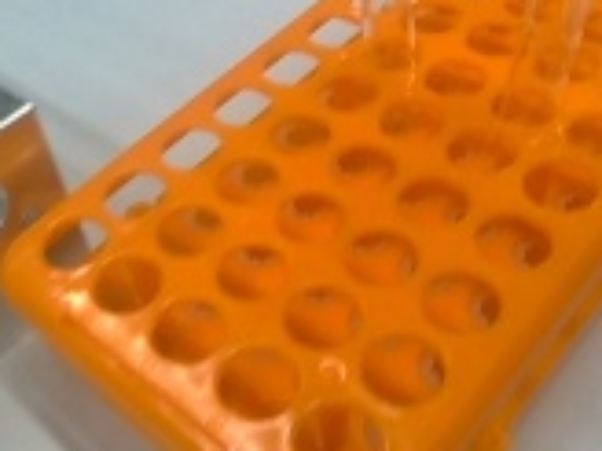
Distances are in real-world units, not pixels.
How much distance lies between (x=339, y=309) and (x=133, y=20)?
0.742 feet

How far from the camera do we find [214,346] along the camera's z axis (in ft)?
0.619

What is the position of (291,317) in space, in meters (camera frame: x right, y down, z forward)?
(-0.003, 0.021, 0.191)

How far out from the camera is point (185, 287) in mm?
197

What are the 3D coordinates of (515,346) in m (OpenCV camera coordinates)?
(0.046, 0.026, 0.181)

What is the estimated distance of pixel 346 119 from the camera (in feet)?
0.763

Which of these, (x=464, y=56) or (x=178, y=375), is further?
(x=464, y=56)

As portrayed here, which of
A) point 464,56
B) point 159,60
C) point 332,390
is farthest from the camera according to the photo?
point 159,60

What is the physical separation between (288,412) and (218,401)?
1.5 cm

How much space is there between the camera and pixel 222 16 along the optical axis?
0.360 m

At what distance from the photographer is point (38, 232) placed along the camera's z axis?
0.697 feet

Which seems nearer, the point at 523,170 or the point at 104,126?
the point at 523,170

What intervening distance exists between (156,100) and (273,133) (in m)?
0.107

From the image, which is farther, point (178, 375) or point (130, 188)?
point (130, 188)

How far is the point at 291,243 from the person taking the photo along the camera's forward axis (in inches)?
8.06

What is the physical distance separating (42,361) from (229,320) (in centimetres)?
8.6

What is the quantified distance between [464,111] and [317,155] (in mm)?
44

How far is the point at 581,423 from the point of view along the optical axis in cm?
22.1

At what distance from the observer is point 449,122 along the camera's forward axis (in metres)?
0.228

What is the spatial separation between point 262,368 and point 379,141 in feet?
0.250

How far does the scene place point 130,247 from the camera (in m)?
0.207

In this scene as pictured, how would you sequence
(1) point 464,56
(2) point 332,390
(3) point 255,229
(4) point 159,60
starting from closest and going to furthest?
(2) point 332,390 → (3) point 255,229 → (1) point 464,56 → (4) point 159,60

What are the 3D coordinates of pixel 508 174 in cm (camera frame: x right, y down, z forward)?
(5.3, -1.4, 21.4)
